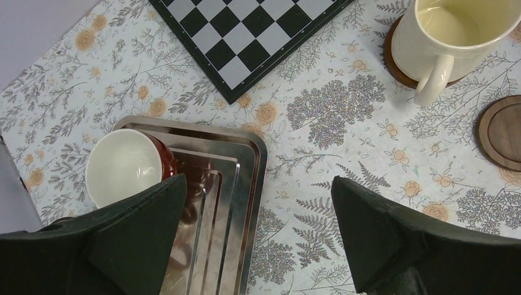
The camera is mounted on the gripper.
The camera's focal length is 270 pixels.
Can you tell me the distance from the gripper's fingers to the coaster seen at <498, 132> in cm? Leave out the unit.
32.5
Can you tell me the distance from the gripper's fingers to the white mug seen at <449, 32> in cm? Leave out the unit.
32.9
